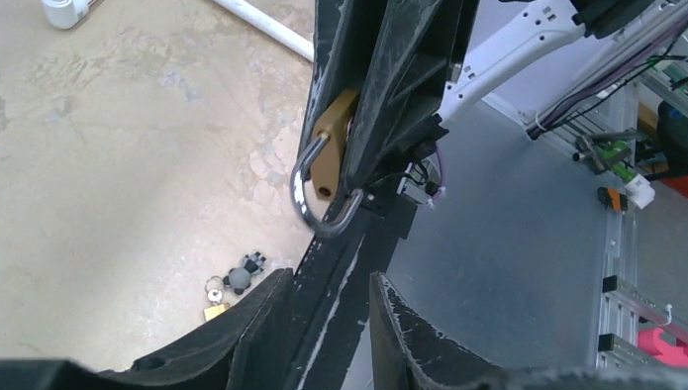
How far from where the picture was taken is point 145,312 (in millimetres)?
476

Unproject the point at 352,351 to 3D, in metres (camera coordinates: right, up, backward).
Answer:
(0.012, -0.200, -0.535)

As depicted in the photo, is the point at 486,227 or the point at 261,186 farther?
the point at 486,227

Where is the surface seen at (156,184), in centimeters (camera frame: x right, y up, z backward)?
(-23.6, 1.3, -54.0)

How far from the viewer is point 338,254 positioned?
586mm

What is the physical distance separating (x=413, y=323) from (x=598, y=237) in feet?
2.801

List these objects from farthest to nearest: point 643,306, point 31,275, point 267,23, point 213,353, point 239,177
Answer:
1. point 643,306
2. point 267,23
3. point 239,177
4. point 31,275
5. point 213,353

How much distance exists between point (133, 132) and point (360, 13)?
0.475 meters

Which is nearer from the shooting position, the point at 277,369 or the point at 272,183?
the point at 277,369

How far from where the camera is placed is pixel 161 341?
1.542 feet

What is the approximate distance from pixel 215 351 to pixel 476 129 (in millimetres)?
783

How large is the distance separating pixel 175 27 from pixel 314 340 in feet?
1.635

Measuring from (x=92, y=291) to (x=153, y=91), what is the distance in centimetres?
27.9

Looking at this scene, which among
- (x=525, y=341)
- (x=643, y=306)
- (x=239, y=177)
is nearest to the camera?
(x=239, y=177)

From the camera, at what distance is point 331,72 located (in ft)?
0.549

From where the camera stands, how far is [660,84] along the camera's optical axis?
107.8 cm

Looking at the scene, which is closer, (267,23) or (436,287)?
(436,287)

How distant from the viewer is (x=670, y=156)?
5.317ft

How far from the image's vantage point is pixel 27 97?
20.71 inches

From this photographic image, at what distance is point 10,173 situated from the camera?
48.4 centimetres

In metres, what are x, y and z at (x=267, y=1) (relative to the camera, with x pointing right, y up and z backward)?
(-0.131, 0.333, -0.743)

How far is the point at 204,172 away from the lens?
57.1 centimetres

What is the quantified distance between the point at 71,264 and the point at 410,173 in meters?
0.474
